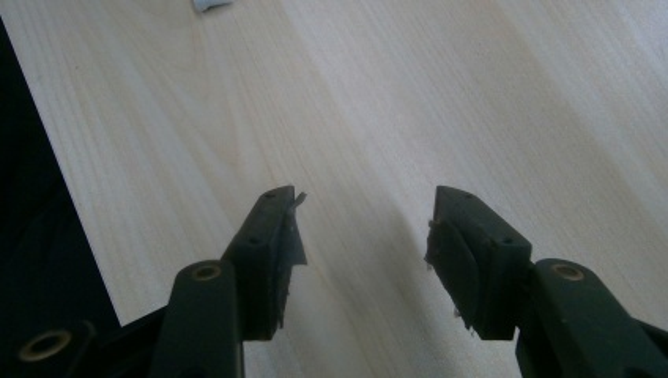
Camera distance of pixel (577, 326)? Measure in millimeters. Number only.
52

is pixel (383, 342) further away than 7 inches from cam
No

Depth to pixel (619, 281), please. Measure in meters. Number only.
0.126

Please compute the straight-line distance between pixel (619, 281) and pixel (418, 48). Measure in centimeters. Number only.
11.8

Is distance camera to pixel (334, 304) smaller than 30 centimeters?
Yes

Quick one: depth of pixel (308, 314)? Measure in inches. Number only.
5.0

